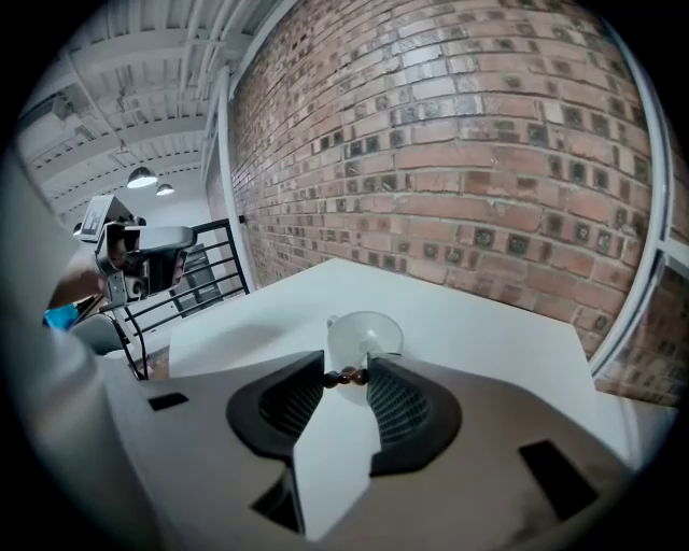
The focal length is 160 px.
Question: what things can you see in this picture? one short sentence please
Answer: i can see a gripper holding something small and brown, a clear cup, a white table, a brick wall, a black railing, another device on the left and some hanging lamps.

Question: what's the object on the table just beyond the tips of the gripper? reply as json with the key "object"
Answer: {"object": "clear cup"}

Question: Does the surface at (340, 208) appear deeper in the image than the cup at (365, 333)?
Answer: yes

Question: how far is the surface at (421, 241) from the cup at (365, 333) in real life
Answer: 33.3 cm

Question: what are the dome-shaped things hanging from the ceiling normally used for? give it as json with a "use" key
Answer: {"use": "lighting up the room"}

